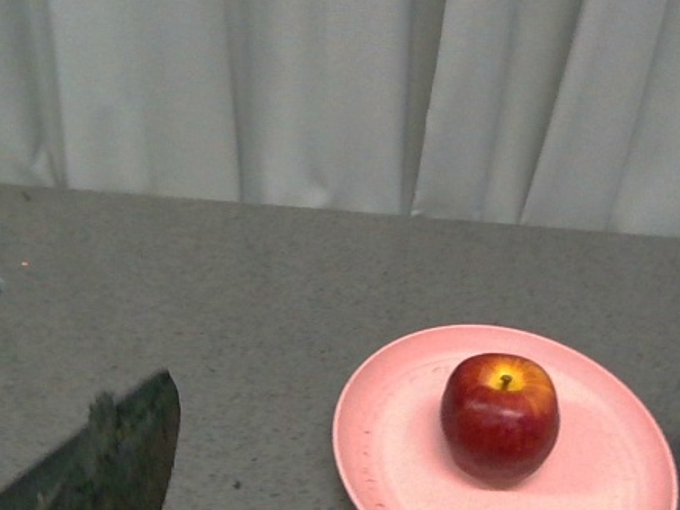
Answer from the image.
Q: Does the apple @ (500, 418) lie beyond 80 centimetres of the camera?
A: no
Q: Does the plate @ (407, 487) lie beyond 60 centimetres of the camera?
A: no
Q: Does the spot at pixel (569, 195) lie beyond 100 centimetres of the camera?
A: no
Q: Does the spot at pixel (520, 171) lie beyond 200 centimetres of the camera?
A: no
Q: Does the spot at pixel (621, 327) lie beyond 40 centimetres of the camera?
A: yes
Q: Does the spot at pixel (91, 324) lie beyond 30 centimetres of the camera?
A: yes
